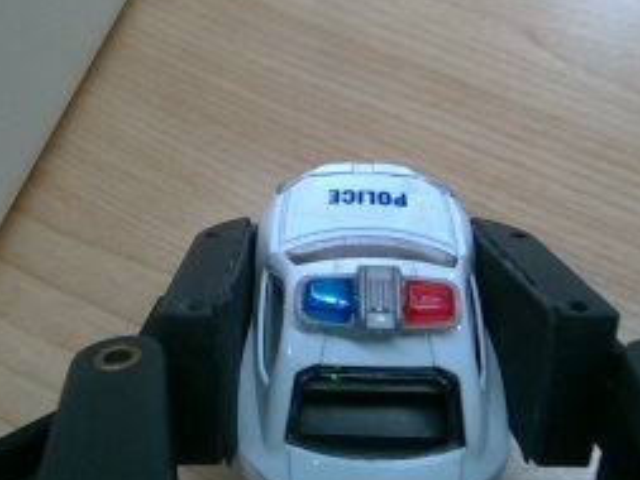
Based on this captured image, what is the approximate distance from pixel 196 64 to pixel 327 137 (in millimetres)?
43

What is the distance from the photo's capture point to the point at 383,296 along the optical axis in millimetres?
80

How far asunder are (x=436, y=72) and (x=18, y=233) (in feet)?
0.354

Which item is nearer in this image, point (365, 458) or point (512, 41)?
point (365, 458)

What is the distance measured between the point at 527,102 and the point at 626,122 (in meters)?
0.023

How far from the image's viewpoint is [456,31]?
14.6cm

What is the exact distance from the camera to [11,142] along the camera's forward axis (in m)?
0.117

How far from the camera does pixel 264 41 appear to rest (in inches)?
5.76

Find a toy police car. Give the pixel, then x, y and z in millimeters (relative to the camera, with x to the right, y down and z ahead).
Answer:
(368, 347), at (7, 16, 81)

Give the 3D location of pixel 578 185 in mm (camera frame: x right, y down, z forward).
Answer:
(58, -12, 125)

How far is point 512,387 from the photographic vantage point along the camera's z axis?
82 mm

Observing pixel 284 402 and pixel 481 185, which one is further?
pixel 481 185

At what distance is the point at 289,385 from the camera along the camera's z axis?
79 mm

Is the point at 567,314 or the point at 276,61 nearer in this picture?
the point at 567,314

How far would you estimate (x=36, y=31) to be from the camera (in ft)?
0.381

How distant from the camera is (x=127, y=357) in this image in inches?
2.70

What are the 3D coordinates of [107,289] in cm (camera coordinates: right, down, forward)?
(-4.6, 1.1, 11.7)

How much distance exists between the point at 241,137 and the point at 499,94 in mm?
65
